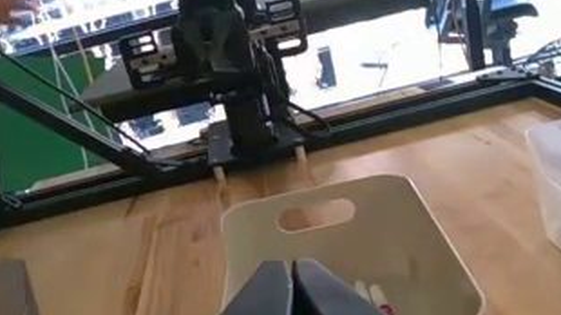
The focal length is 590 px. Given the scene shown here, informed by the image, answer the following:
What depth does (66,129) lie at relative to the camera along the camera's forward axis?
717 mm

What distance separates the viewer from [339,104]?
86.4 centimetres

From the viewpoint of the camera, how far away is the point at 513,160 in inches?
24.02

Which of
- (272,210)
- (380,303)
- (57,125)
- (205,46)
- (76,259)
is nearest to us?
(380,303)

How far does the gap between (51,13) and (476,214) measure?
2.811 m

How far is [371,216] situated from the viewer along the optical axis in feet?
1.509

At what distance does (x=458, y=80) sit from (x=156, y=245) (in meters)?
0.499

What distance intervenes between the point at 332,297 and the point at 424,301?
346mm

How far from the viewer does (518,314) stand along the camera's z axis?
382 millimetres

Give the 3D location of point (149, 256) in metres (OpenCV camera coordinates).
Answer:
(-0.133, 0.099, 0.580)

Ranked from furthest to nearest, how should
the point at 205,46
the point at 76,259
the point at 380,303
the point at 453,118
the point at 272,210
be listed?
the point at 453,118 → the point at 76,259 → the point at 205,46 → the point at 272,210 → the point at 380,303

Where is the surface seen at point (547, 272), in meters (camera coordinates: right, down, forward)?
(0.185, 0.080, 0.418)

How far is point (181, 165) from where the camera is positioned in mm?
759

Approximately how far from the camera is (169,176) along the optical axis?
76.0cm

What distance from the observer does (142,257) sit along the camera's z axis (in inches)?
22.81

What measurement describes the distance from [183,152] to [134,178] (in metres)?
0.077

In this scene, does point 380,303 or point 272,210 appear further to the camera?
point 272,210

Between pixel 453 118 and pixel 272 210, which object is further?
pixel 453 118

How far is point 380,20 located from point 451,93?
48.2 centimetres

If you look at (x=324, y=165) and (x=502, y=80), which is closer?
(x=324, y=165)

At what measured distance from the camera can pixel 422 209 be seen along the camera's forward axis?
40.8 centimetres

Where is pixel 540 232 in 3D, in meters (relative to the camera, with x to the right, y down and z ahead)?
(0.201, 0.059, 0.470)

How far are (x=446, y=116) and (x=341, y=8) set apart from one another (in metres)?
0.511
